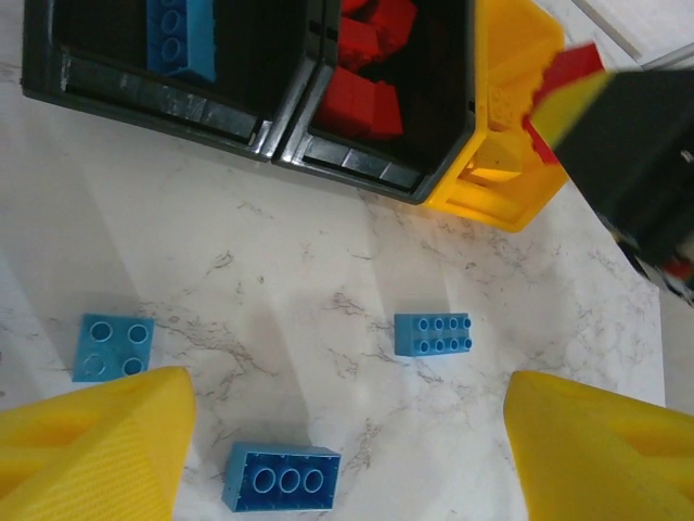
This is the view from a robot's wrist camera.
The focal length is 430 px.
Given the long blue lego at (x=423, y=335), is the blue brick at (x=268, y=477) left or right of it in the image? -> left
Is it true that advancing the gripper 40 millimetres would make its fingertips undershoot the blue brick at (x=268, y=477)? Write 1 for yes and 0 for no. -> 1
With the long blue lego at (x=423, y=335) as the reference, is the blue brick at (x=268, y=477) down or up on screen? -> down
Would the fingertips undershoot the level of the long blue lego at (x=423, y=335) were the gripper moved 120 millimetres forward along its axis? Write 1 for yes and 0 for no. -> 1
